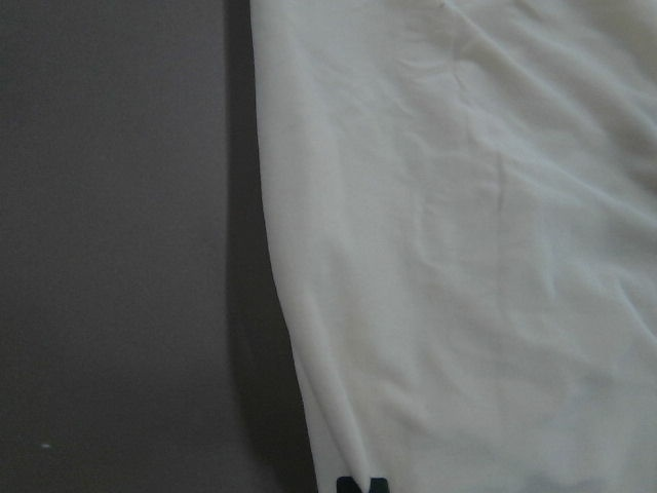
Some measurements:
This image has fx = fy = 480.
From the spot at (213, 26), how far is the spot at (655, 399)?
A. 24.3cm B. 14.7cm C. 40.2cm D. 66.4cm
A. 24.3cm
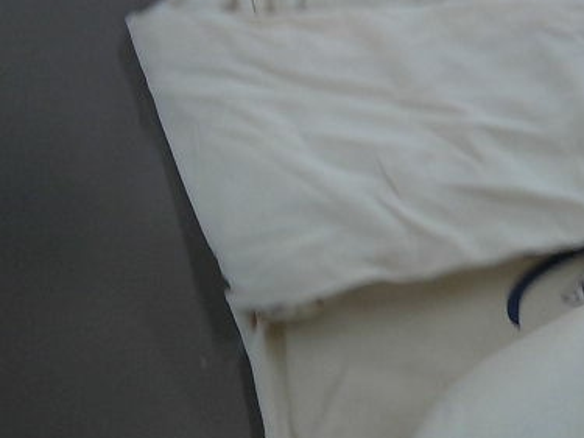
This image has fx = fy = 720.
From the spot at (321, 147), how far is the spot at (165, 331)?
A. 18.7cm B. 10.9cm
B. 10.9cm
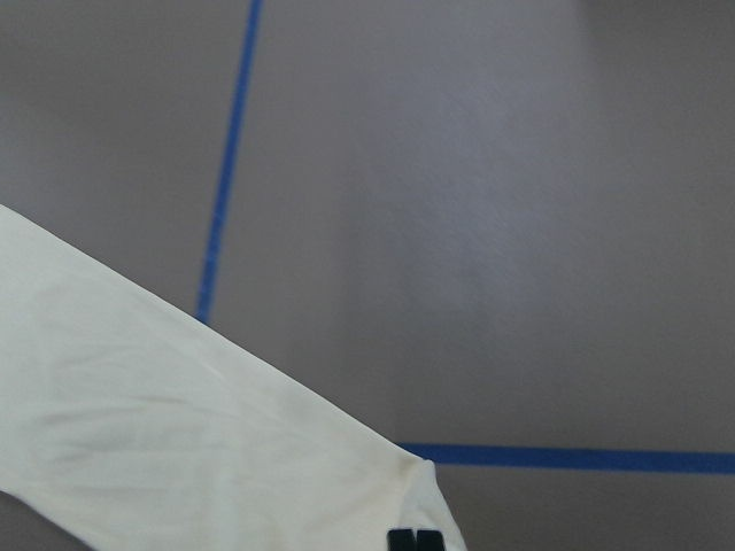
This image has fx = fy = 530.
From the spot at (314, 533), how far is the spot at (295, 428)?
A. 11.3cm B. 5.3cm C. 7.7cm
B. 5.3cm
